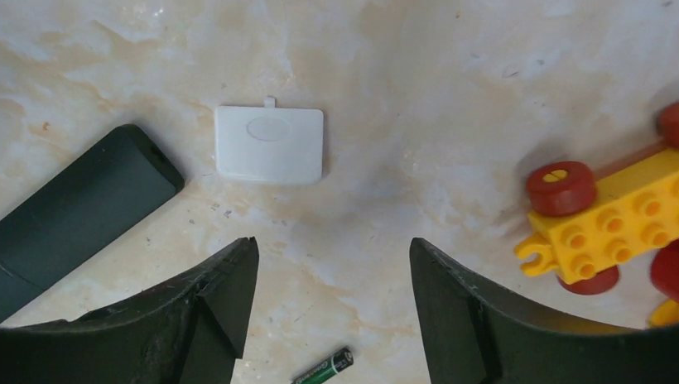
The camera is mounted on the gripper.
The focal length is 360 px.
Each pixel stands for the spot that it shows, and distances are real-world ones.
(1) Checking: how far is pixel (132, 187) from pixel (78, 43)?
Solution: Approximately 6.5 cm
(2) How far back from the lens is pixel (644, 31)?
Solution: Approximately 15.3 cm
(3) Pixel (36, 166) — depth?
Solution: Approximately 17.0 cm
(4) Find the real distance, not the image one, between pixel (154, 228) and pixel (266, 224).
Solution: Approximately 5.7 cm
